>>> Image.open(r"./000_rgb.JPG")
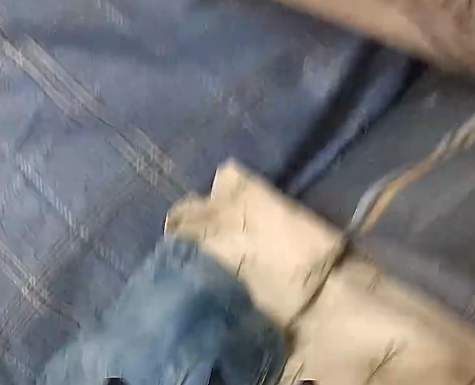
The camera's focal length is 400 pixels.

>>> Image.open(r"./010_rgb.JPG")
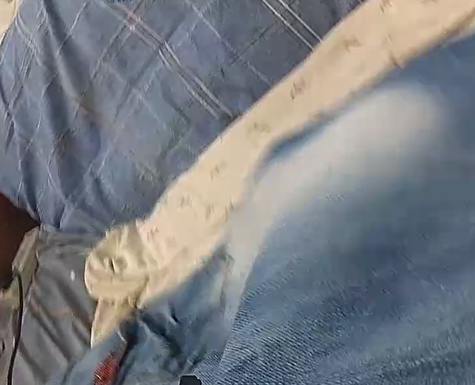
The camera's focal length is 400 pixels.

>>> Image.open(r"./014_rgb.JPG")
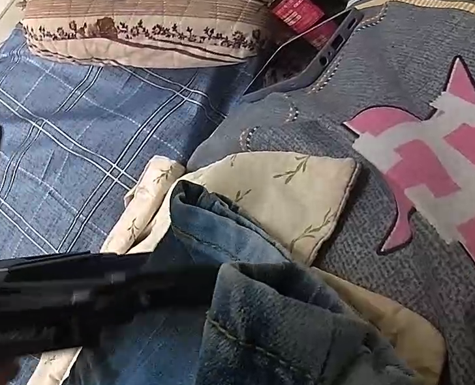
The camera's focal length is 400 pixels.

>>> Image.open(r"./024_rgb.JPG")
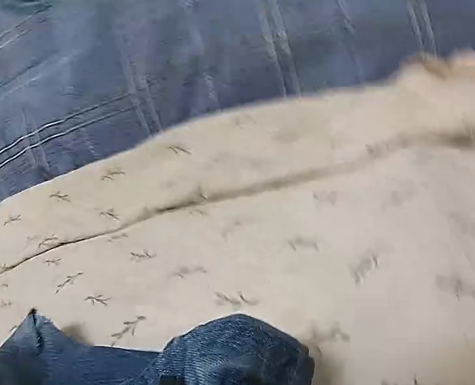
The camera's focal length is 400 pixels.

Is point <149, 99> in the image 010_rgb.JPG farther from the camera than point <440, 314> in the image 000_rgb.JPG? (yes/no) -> yes
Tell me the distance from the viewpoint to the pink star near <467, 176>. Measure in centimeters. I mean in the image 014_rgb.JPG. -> approx. 12.2 centimeters
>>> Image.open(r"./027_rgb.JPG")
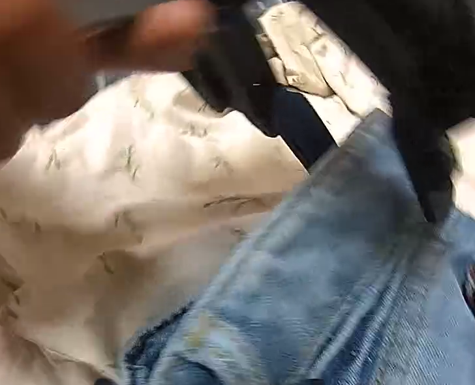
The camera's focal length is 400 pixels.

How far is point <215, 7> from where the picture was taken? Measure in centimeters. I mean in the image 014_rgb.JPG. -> approx. 39.0 centimeters
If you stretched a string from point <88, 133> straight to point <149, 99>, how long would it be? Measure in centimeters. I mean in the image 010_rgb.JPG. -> approx. 13.0 centimeters
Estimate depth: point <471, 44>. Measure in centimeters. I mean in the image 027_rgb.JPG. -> approx. 8.0 centimeters
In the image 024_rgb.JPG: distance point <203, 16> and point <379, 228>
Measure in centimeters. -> approx. 28.3 centimeters
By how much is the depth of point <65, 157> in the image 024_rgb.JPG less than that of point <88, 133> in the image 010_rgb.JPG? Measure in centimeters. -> 14.8 centimeters
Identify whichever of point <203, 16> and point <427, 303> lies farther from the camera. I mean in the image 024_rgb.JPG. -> point <203, 16>
